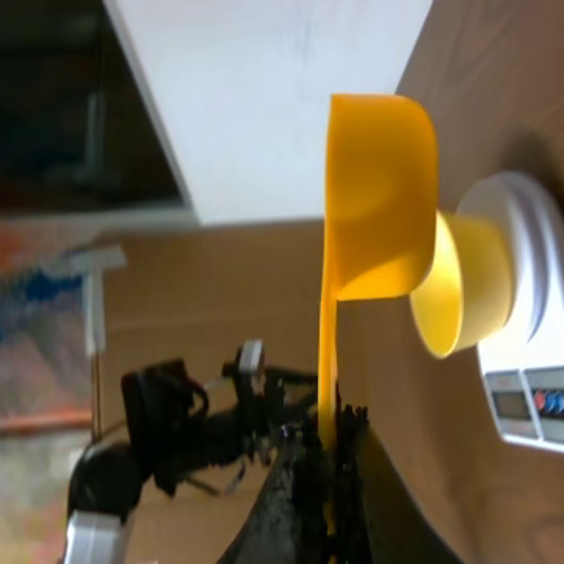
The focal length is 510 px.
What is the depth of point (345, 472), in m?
0.072
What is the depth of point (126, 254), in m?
1.201
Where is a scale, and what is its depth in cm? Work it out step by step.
Position in the image: (542, 378)
Edges: (493, 176), (561, 452)
Size in pixels = sqrt((561 - 493)^2 + (452 - 176)^2) = 284 px
True size ≈ 21.4 cm
Depth = focal length * true size / size in pixels = 510 * 21.4 / 284 = 38.4 cm
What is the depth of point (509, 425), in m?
0.444
